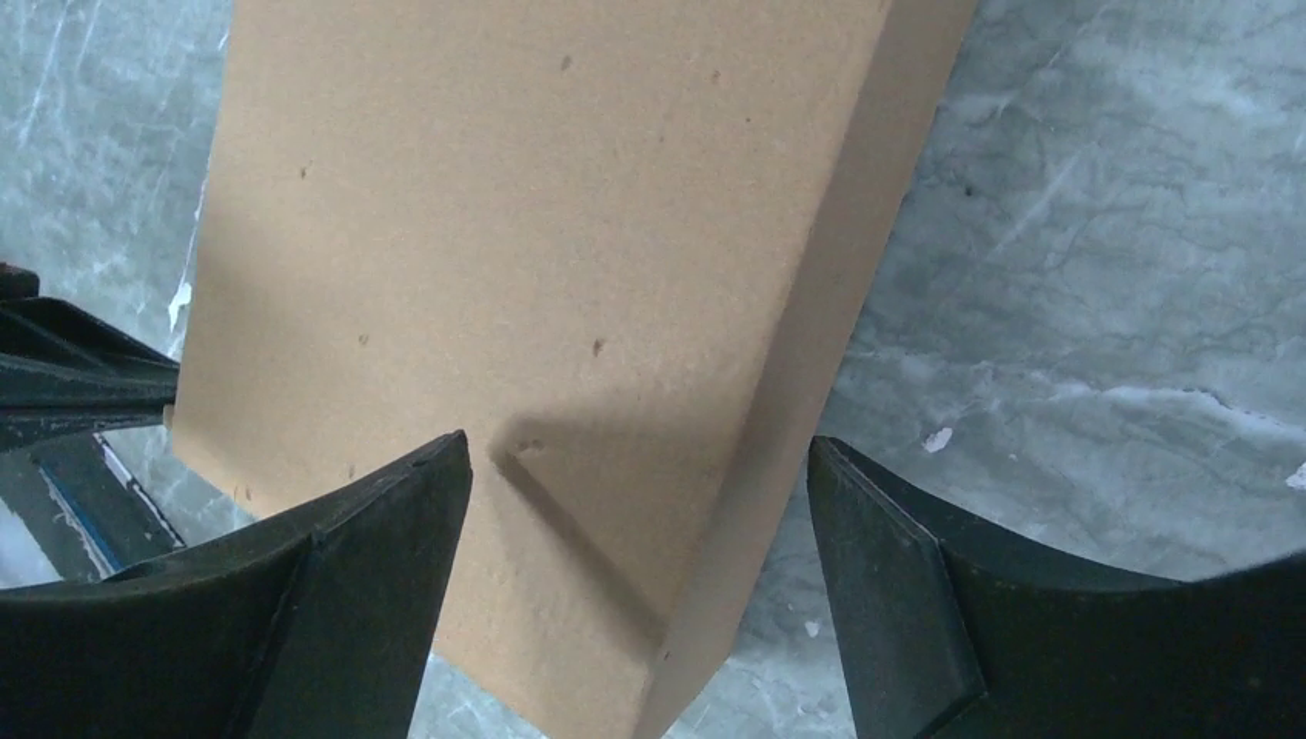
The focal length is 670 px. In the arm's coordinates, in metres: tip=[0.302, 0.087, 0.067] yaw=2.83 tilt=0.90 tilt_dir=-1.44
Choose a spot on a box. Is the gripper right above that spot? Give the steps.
Box: pixel (550, 207)
Spot straight below the gripper: (639, 450)
Offset right in the picture ≈ -0.018 m
Offset up in the picture ≈ 0.054 m
Picture right, in the arm's axes = (cos(yaw), sin(yaw)) = (cos(2.83), sin(2.83)) = (-0.952, 0.307)
Picture up, in the arm's axes = (-sin(yaw), cos(yaw)) = (-0.307, -0.952)
Move = offset right × picture right + offset up × picture up = -0.018 × (-0.952, 0.307) + 0.054 × (-0.307, -0.952) = (0.001, -0.057) m
Goal = tip + move = (0.302, 0.087) + (0.001, -0.057) = (0.303, 0.030) m
Distance to move = √(0.001² + (-0.057)²) = 0.057 m
Lined up (within 0.02 m)? 0.057 ≥ 0.02, so no
